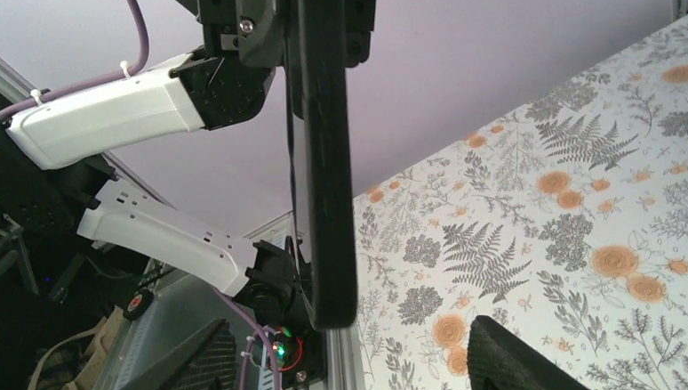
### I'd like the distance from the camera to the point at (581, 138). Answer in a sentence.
The depth of the point at (581, 138) is 54.8 centimeters.

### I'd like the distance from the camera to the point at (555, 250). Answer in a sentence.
The depth of the point at (555, 250) is 45.0 centimeters.

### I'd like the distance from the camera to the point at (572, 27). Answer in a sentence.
The depth of the point at (572, 27) is 66.3 centimeters.

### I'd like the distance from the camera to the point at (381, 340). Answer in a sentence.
The depth of the point at (381, 340) is 49.6 centimeters.

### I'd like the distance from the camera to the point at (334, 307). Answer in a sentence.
The depth of the point at (334, 307) is 9.7 centimeters.

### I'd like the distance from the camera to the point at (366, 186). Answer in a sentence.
The depth of the point at (366, 186) is 82.4 centimeters.

